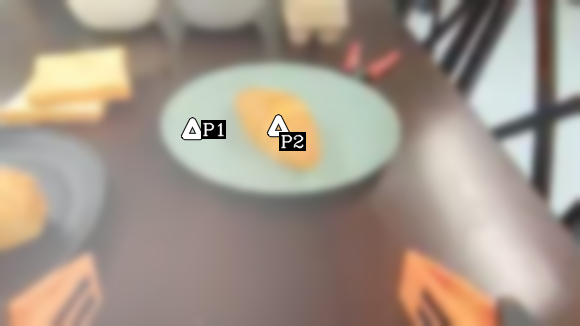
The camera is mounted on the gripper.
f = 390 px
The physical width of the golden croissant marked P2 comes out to 0.06 m.
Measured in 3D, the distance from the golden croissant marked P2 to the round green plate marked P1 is 0.10 m.
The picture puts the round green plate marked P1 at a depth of 0.43 m.
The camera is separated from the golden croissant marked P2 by 0.38 m.
